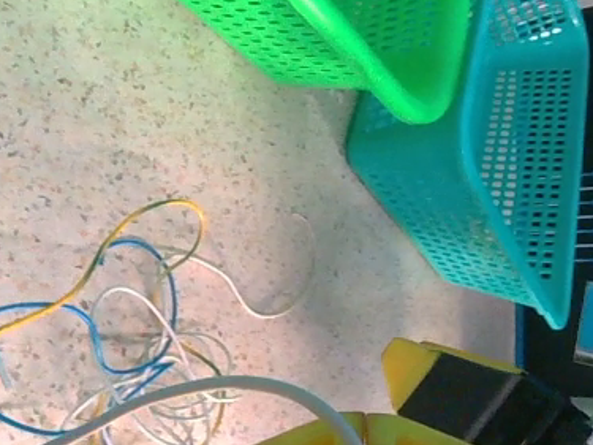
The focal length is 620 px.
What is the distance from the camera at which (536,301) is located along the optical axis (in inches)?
17.58

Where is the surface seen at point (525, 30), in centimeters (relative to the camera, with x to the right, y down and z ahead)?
(24.7, -20.7, 64.2)

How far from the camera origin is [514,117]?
0.623 m

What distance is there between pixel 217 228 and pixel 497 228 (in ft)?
0.577

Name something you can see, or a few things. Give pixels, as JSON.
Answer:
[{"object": "grey-white strand", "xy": [84, 431]}]

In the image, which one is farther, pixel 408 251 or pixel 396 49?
pixel 408 251

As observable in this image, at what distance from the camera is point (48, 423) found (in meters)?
0.250

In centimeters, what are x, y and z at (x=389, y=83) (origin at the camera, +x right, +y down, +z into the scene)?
(4.4, -6.5, 28.4)

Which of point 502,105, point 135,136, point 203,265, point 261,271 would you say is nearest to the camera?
point 135,136

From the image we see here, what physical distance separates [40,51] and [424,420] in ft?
0.738

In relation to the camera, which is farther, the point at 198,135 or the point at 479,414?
the point at 198,135

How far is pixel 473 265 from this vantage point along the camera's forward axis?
18.54 inches

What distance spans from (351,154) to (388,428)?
0.350m

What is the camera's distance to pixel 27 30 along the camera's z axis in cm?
25.2

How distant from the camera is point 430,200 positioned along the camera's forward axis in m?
0.408

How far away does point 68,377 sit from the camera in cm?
25.7

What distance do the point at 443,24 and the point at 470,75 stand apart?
0.037 meters

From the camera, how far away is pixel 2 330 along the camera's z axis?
0.226m
